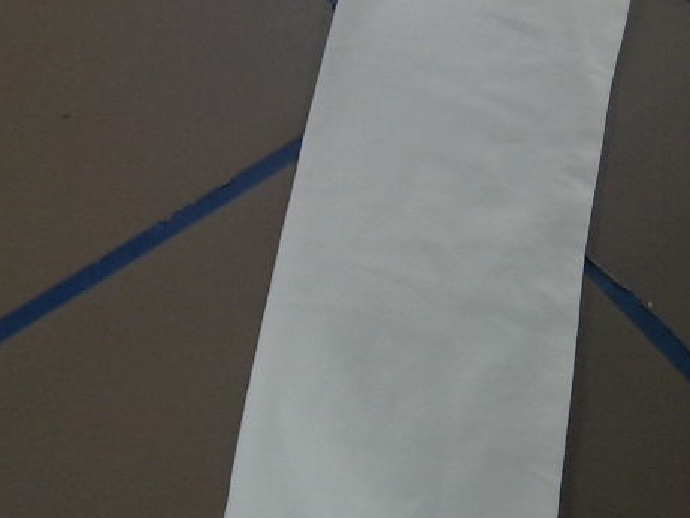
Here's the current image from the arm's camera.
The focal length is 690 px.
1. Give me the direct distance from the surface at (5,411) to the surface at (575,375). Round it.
roughly 23 cm
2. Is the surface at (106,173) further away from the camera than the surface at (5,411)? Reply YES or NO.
YES
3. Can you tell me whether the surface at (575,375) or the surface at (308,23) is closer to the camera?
I'd say the surface at (575,375).
